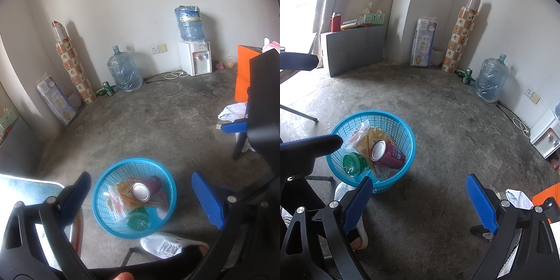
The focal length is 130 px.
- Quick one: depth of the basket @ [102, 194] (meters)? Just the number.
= 0.382
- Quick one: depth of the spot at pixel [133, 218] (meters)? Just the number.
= 0.310
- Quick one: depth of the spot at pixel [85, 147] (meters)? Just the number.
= 0.838
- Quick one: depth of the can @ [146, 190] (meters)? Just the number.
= 0.339
